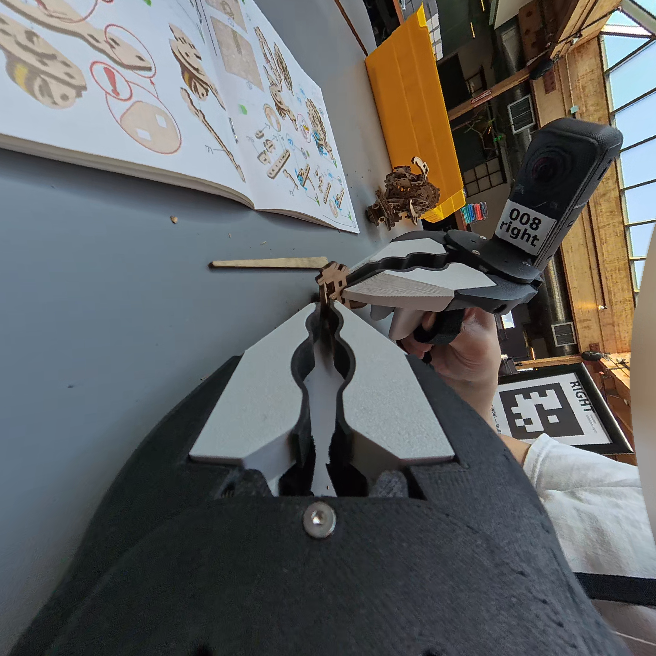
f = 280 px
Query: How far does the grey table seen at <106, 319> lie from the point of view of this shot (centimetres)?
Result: 8.1 cm.
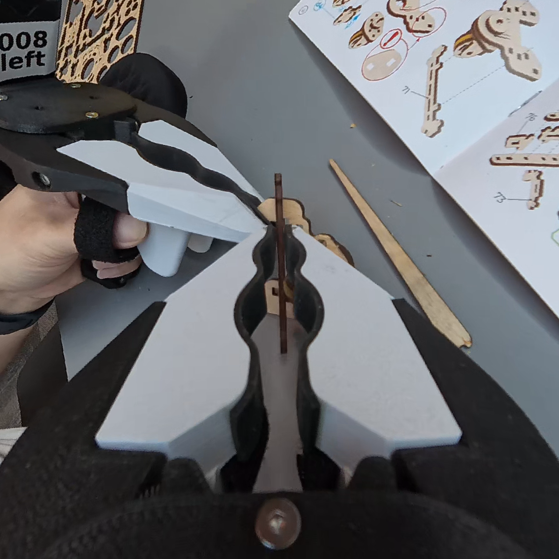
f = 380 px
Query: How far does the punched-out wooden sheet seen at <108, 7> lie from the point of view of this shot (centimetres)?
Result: 39.4 cm.
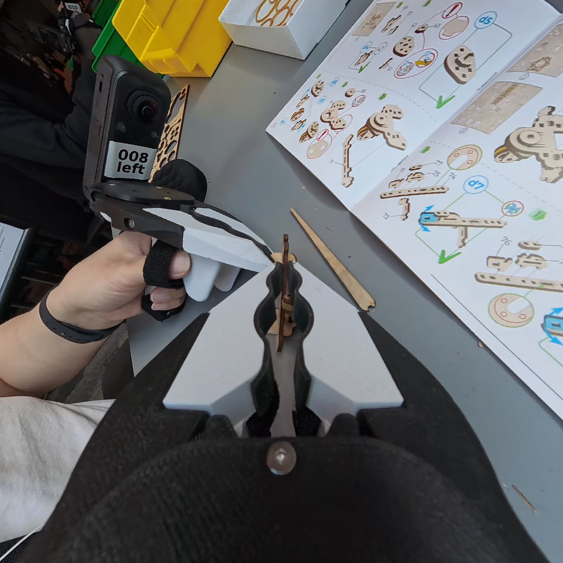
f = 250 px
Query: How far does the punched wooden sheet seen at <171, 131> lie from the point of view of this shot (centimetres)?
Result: 40.8 cm.
